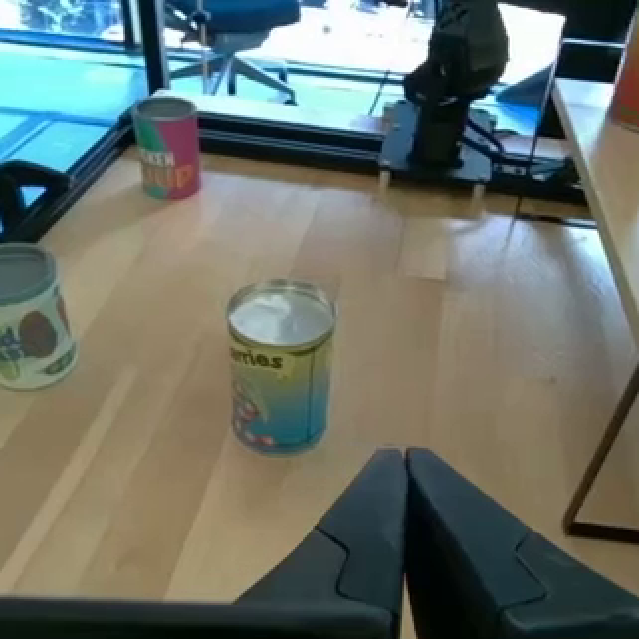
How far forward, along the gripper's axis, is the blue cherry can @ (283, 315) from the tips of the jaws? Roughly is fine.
29 centimeters

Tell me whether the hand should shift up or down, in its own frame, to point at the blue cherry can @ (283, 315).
down

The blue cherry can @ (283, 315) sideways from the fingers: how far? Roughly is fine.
left by 5 centimeters

